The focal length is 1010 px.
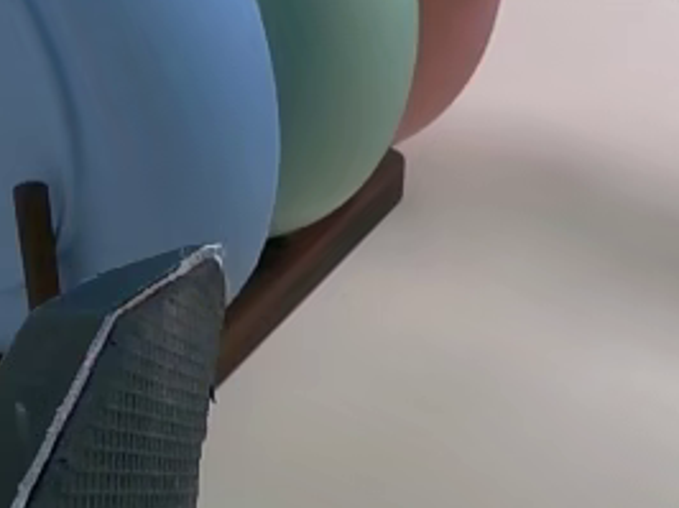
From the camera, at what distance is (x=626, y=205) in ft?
1.303

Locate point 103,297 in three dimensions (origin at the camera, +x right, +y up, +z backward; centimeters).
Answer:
(-1.9, -0.3, -8.5)

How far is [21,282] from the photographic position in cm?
25.9

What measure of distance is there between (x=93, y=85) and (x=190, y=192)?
3.0cm

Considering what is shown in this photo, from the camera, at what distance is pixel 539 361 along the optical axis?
31.7cm

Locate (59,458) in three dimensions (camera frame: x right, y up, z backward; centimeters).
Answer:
(-1.7, -1.3, -6.7)

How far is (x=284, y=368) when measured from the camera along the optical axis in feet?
1.006

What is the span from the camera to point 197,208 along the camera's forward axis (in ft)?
0.745

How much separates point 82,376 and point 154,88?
0.479ft

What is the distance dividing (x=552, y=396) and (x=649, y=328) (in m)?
0.053

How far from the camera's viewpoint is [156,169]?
22.1 centimetres

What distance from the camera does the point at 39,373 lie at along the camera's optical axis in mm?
74

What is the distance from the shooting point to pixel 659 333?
13.04 inches

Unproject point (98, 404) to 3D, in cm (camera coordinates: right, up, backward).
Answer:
(-1.6, -1.0, -7.3)

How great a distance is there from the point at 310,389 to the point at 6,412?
231 mm

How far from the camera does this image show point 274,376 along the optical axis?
304 mm

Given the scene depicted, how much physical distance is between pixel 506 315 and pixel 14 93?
17.6 centimetres
